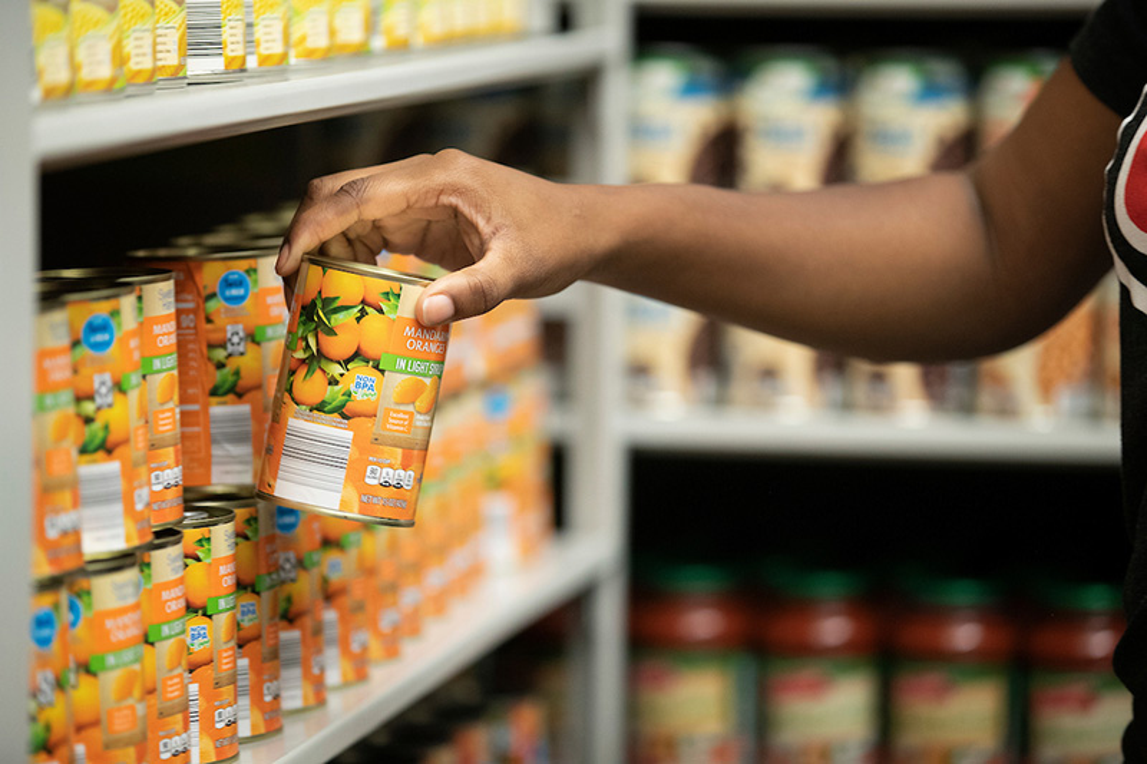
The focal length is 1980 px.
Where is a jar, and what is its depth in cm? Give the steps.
Pixel: (951, 672)
Opposite edges: (945, 760), (957, 578)
Span in the image = √((957 − 945)² + (760 − 578)²) = 182 px
Physical span ≈ 13.4 cm
Depth = focal length × physical span / span in the image = 1980 × 13.4 / 182 = 145.8 cm
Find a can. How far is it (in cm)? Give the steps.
Pixel: (55, 449)
Opposite edges: (52, 300), (55, 572)
Span in the image = √((55 − 52)² + (572 − 300)²) = 272 px
Physical span ≈ 11.7 cm
Depth = focal length × physical span / span in the image = 1980 × 11.7 / 272 = 85.2 cm
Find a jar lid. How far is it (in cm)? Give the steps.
Pixel: (686, 576)
Opposite edges: (635, 572), (736, 581)
Span in the image = √((736 − 635)² + (581 − 572)²) = 101 px
Physical span ≈ 7.7 cm
Depth = focal length × physical span / span in the image = 1980 × 7.7 / 101 = 151.0 cm
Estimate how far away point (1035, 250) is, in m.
1.076
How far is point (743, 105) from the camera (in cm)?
148.0
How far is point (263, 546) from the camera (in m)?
0.996
